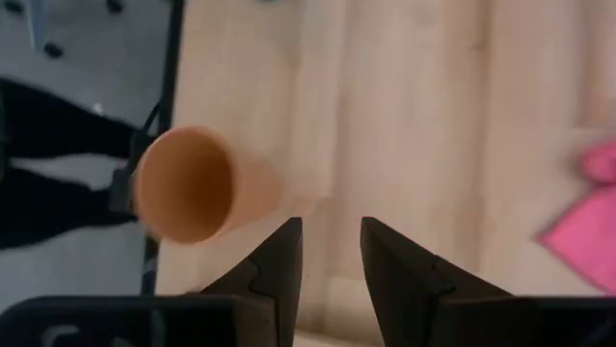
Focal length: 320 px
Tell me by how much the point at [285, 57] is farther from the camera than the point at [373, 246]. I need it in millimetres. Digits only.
247
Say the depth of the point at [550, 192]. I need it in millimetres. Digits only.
271
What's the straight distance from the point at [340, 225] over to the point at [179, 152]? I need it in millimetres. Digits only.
165
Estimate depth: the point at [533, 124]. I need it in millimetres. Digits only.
278
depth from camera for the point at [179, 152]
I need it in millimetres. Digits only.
241
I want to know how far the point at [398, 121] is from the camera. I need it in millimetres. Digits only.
306
